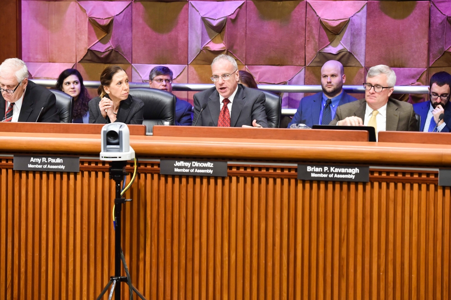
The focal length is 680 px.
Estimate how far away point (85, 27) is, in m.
6.652
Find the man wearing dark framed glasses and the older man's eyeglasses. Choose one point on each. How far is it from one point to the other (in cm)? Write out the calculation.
Man wearing dark framed glasses: pixel (378, 105), depth ≈ 462.5 cm
Older man's eyeglasses: pixel (222, 76), depth ≈ 480.8 cm
Offset in the image plane ≈ 108.8 cm
Depth offset = 480.8 - 462.5 = 18.3 cm
Straight-line distance = √(offset in the image plane² + depth offset²) = √(108.8² + 18.3²) = 110.3 cm
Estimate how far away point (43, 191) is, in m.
3.016
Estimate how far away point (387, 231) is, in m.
2.864
